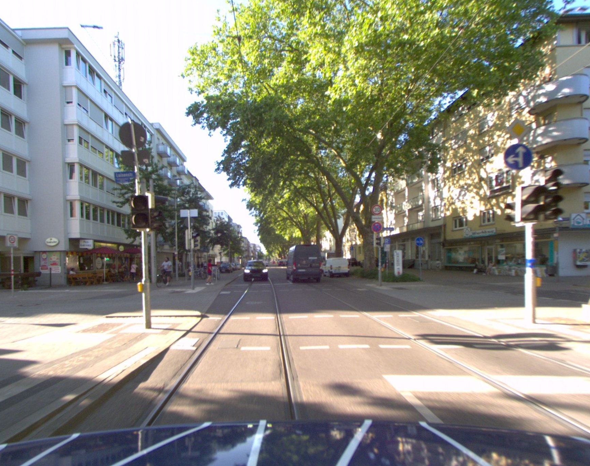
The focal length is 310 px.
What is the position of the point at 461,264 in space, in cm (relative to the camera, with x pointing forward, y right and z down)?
(3152, 1578, 325)

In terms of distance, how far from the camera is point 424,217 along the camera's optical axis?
38276 millimetres

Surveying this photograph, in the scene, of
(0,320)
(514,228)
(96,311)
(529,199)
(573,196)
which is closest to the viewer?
(529,199)

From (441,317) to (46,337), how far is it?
999 centimetres

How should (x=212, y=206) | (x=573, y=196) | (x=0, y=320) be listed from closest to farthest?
(x=0, y=320) → (x=573, y=196) → (x=212, y=206)

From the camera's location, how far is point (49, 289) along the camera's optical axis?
18471mm

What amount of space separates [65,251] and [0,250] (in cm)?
373

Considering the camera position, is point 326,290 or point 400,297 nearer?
point 400,297

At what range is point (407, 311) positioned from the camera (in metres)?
10.0

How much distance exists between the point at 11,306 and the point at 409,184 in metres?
41.8

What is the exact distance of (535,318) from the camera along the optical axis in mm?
8616

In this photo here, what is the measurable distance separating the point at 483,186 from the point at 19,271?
1441 inches

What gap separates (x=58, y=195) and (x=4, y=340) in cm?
1802

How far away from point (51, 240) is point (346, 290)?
19847 mm

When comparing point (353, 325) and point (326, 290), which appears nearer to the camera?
point (353, 325)

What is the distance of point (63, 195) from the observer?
20.5 m

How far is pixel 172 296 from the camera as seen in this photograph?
1446cm

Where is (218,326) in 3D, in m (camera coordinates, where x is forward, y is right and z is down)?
(7.95, -2.07, 2.50)

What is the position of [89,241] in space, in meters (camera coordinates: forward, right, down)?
(21.33, -15.07, 0.63)

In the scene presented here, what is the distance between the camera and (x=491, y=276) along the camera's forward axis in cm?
2444

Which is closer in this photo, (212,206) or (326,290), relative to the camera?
(326,290)

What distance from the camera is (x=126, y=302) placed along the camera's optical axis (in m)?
12.7

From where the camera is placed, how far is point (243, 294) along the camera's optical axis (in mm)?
15696
